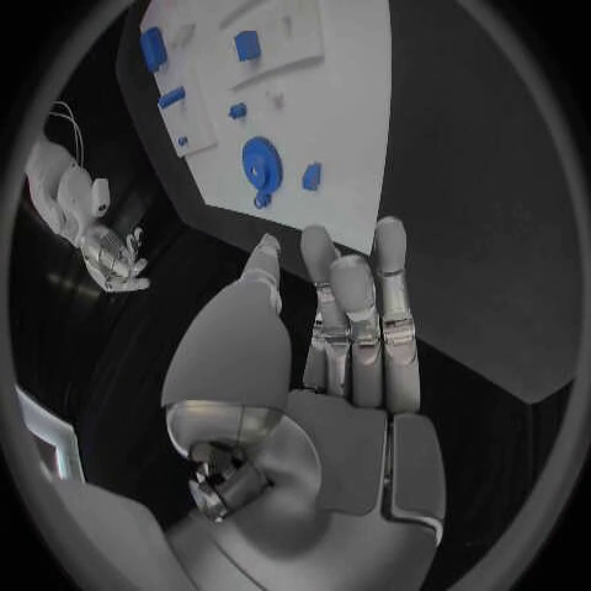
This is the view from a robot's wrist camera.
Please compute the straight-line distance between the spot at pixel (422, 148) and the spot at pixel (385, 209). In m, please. Roughly 0.064 meters in a straight line.
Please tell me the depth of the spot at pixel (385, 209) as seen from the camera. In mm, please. That's 150 millimeters.
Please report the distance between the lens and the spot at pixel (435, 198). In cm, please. That's 10.9 centimeters.
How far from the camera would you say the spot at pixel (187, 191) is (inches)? It's roughly 14.6 inches from the lens.
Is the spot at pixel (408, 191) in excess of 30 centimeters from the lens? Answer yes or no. No.
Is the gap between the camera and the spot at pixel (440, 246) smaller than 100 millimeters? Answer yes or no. No.
